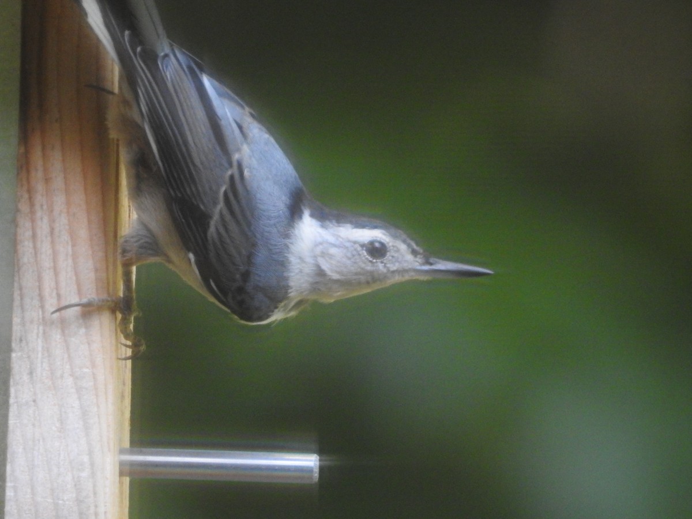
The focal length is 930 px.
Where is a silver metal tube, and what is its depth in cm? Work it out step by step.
Position in the image: (220, 465)
Edges: (120, 462), (318, 469)
Span in pixels = √((318 − 120)² + (469 − 462)²) = 198 px
Physical span ≈ 4.5 cm
Depth = focal length × physical span / span in pixels = 930 × 4.5 / 198 = 21.1 cm
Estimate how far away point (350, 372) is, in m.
0.229
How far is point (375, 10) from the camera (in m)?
0.217
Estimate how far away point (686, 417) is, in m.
0.225
